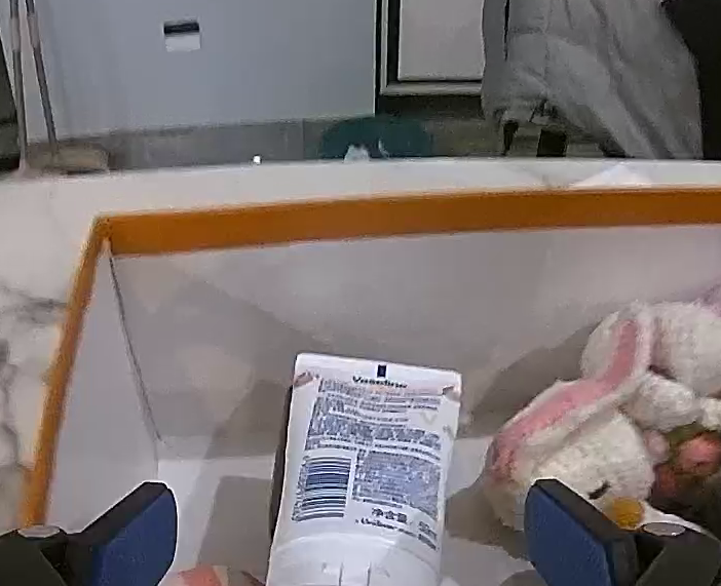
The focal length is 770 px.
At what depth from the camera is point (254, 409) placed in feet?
1.004

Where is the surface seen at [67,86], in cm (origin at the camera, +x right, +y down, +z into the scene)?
(-73.1, -52.0, 177.5)

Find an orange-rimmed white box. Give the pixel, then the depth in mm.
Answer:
(459, 213), 260 mm

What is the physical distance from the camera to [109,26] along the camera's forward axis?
5.551 feet

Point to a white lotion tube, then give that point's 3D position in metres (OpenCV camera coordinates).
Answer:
(362, 489), at (0.000, 0.057, 0.217)

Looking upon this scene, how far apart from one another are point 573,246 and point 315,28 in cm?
163.7

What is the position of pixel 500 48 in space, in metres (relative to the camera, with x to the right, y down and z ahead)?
(0.173, -0.303, 0.906)

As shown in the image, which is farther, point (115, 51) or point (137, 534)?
point (115, 51)

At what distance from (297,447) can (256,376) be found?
0.234 feet

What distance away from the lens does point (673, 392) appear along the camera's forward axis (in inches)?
9.80

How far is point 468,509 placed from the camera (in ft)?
0.950

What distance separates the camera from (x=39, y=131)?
1.760 m

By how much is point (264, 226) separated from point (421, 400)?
0.077 m

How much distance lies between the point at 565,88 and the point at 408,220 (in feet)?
2.163

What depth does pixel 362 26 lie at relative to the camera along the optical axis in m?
1.791

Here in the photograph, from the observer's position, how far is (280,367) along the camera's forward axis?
0.965ft

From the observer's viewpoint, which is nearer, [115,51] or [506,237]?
[506,237]

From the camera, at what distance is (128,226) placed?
247 millimetres

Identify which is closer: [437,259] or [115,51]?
[437,259]
